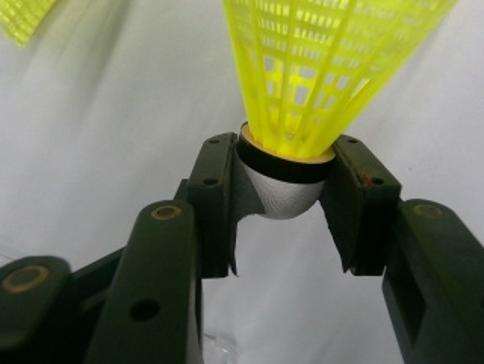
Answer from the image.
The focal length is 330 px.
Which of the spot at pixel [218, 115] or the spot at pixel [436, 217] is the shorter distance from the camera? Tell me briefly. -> the spot at pixel [436, 217]
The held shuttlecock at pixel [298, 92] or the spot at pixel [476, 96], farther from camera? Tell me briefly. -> My answer is the spot at pixel [476, 96].
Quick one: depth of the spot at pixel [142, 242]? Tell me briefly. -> 6.8 cm.
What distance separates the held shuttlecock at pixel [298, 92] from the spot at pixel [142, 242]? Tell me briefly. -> About 5.1 cm apart.
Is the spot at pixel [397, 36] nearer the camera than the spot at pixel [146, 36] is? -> yes
